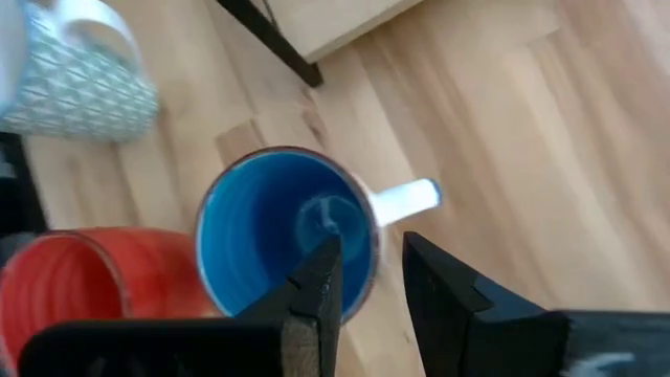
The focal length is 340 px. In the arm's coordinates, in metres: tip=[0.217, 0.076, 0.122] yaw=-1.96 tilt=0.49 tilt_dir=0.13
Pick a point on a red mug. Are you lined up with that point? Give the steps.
Red mug: at (96, 272)
Spot straight below the gripper: (406, 227)
Offset right in the picture ≈ -0.200 m
Offset up in the picture ≈ -0.030 m
Picture right, in the arm's axes = (cos(yaw), sin(yaw)) = (cos(-1.96), sin(-1.96)) = (-0.379, -0.925)
Picture up, in the arm's axes = (-sin(yaw), cos(yaw)) = (0.925, -0.379)
Move = offset right × picture right + offset up × picture up = -0.200 × (-0.379, -0.925) + (-0.030) × (0.925, -0.379) = (0.048, 0.196) m
Target = tip + move = (0.217, 0.076) + (0.048, 0.196) = (0.265, 0.272) m
Distance to move = √(0.048² + 0.196²) = 0.202 m
Lined up (within 0.02 m)? 0.202 ≥ 0.02, so no
